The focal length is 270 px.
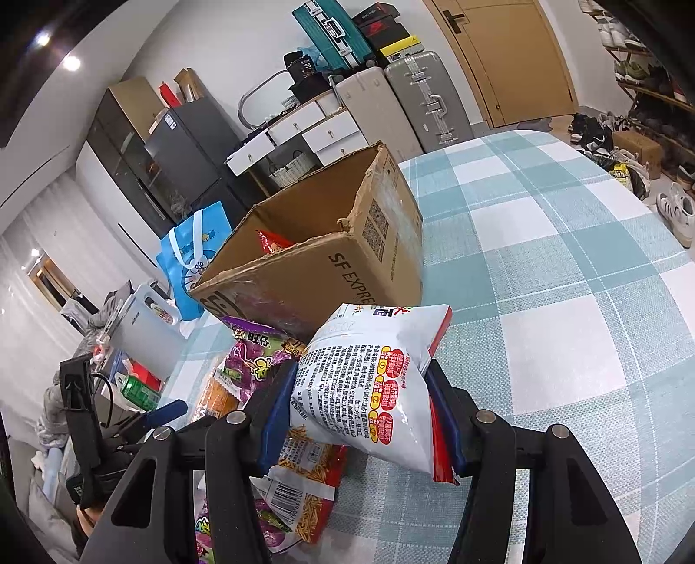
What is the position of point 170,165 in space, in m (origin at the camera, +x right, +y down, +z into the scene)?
(-1.847, -1.313, 1.843)

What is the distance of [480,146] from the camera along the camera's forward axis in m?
0.410

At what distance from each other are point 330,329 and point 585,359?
0.161 meters

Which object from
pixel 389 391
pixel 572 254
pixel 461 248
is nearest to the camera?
pixel 389 391

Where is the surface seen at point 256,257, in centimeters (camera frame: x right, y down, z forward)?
(-13.6, -5.7, 32.5)

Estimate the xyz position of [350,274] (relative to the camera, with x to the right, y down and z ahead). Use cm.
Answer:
(-0.6, -1.5, 15.9)

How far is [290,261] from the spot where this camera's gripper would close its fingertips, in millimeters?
83

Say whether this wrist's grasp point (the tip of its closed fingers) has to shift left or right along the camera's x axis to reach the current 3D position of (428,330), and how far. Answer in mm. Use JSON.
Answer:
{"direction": "right", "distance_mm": 27}

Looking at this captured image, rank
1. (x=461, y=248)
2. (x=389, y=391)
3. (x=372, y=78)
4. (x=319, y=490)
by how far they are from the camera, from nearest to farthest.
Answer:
1. (x=389, y=391)
2. (x=319, y=490)
3. (x=461, y=248)
4. (x=372, y=78)

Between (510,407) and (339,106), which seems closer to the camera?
(510,407)

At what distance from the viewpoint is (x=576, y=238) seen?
0.599 feet

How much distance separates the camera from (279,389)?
0.092 m

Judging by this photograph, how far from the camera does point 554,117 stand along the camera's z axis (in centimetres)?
170.3

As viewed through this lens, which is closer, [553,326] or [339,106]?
[553,326]

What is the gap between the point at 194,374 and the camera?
352mm

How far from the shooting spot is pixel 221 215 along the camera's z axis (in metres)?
0.628

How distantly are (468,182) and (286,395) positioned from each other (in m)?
0.365

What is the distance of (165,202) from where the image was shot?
86.30 inches

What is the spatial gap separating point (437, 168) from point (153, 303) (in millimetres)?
840

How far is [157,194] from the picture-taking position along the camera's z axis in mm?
2100

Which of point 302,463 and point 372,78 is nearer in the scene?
point 302,463

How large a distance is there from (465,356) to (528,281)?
0.276ft

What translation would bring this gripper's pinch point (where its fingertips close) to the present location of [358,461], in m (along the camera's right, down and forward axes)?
(-0.002, 0.074, 0.029)

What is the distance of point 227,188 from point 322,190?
2.301 meters

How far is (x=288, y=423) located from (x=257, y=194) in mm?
2621

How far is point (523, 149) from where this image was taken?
13.18 inches

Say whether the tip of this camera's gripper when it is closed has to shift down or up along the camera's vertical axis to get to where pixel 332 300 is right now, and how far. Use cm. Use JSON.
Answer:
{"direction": "up", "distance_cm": 3.7}
